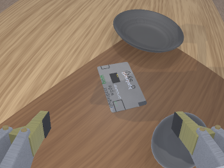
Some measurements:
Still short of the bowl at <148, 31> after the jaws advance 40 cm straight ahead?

no

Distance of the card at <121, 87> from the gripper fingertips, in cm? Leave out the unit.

11.3

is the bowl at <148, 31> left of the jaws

no

